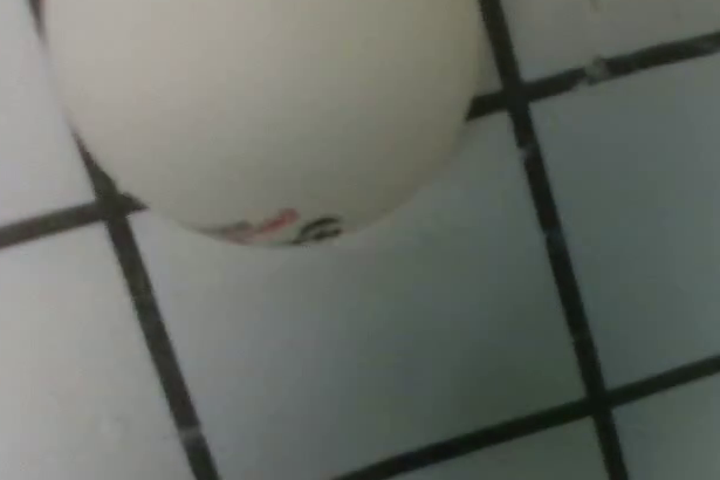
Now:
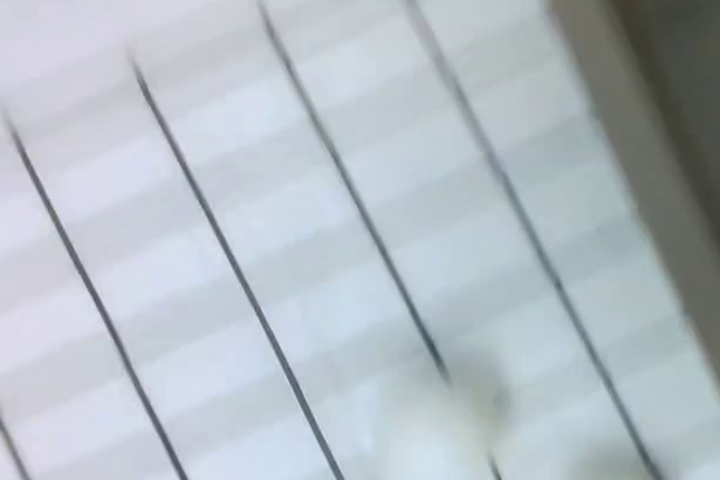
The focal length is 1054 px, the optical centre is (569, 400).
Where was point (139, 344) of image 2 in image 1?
out of view
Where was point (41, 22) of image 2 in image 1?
out of view
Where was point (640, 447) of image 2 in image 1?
out of view
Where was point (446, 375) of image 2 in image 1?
out of view
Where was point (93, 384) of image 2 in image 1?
out of view
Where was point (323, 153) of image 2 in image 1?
out of view
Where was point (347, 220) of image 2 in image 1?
out of view
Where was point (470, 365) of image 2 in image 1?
out of view
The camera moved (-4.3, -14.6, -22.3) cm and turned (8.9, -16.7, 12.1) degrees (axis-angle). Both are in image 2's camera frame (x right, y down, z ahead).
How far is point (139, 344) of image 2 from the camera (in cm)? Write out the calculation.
In image 1: out of view, so can't triangulate
Depth by eye ≈ 38.6 cm
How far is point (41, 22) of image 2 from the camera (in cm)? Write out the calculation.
In image 1: out of view, so can't triangulate
Depth by eye ≈ 39.3 cm
